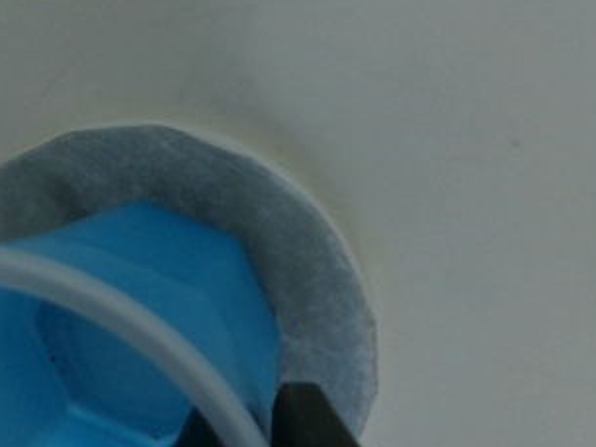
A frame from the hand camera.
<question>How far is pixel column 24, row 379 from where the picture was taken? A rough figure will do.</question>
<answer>154 mm</answer>
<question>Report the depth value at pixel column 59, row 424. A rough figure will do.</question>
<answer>158 mm</answer>
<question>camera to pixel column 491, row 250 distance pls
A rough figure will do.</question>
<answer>154 mm</answer>
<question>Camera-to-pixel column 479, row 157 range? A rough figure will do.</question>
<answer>151 mm</answer>
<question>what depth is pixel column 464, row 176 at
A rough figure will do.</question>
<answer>152 mm</answer>
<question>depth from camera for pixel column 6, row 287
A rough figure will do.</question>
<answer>153 mm</answer>
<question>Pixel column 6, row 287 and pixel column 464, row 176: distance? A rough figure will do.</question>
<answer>82 mm</answer>
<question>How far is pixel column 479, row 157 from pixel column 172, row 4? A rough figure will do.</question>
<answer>57 mm</answer>
